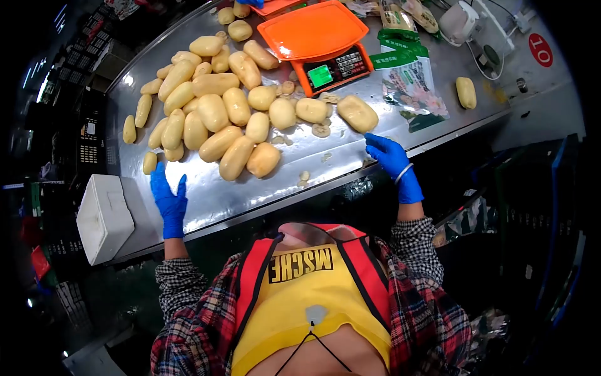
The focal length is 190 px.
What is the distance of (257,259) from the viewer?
21.1cm

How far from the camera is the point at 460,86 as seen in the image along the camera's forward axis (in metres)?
0.441

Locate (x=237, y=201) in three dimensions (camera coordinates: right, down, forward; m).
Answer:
(-0.187, 0.047, 0.584)

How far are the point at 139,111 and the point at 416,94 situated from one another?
3.536 feet

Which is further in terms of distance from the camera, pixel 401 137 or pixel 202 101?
pixel 401 137

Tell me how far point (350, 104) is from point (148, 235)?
0.980 m

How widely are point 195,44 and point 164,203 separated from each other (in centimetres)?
57.2

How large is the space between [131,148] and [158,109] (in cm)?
22.7

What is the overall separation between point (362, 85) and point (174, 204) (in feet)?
2.055

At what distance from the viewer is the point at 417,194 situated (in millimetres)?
350

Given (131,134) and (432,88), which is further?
(131,134)

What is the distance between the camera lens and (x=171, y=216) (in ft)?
1.231

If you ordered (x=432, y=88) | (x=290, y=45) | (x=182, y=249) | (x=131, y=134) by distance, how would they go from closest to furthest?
(x=182, y=249) < (x=290, y=45) < (x=432, y=88) < (x=131, y=134)

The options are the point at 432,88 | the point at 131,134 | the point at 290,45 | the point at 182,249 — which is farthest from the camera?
the point at 131,134

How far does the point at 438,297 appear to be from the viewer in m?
0.157

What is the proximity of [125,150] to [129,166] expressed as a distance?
0.091 m

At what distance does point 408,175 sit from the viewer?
34.9cm

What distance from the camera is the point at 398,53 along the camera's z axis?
504mm

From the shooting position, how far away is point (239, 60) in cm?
50.6

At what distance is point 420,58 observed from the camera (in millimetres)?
489

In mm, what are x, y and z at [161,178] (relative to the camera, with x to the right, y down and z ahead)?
(-336, -19, 391)

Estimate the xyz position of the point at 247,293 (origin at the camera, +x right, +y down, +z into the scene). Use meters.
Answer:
(-0.056, 0.117, 0.184)

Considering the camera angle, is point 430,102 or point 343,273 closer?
point 343,273
